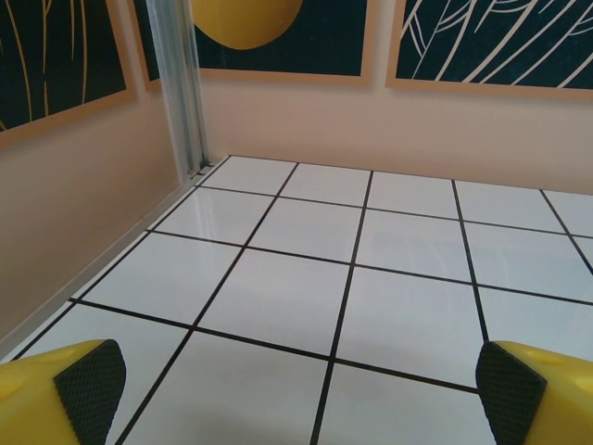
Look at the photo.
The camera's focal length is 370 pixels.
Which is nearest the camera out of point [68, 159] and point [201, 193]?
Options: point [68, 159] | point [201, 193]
point [68, 159]
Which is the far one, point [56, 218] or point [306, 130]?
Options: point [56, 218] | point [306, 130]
point [306, 130]
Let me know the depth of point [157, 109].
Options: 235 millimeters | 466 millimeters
466 millimeters
